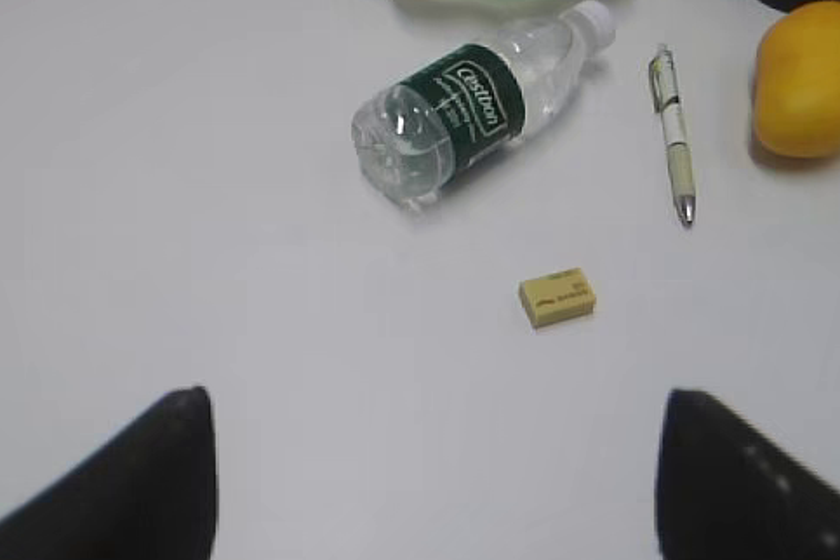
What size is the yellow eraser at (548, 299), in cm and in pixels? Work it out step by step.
Actual span ~ 3.3 cm
Endpoints: (524, 306), (590, 288)
Apparent span = sqrt((590 - 524)**2 + (306 - 288)**2) = 68 px
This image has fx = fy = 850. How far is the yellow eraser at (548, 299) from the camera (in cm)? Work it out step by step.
Distance = focal length * actual span / apparent span = 850 * 3.3 / 68 = 41.2 cm
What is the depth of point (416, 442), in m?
0.374
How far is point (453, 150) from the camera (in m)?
0.435
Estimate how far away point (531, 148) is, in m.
0.491
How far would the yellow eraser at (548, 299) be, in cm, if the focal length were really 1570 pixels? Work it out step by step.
Distance = focal length * actual span / apparent span = 1570 * 3.3 / 68 = 76.2 cm
